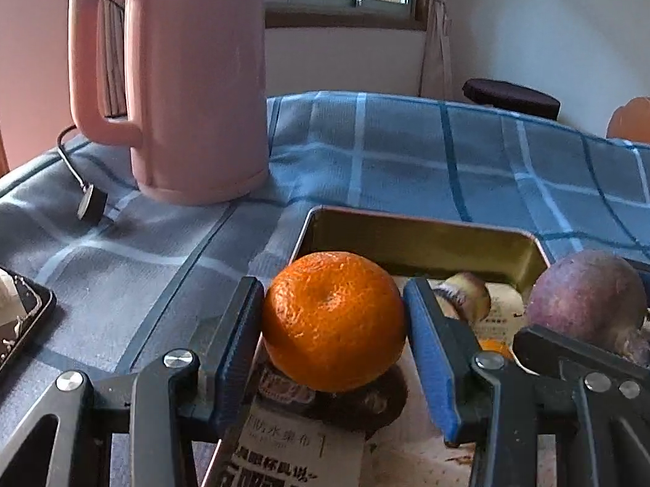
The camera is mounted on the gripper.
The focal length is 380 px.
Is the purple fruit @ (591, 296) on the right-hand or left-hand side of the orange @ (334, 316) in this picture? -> right
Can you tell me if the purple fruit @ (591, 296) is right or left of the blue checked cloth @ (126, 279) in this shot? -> right
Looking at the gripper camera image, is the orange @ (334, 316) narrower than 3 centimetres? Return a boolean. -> false
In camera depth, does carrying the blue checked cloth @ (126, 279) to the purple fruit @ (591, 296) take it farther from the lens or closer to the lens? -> closer
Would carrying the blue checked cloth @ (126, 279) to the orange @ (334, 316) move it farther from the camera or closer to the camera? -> closer
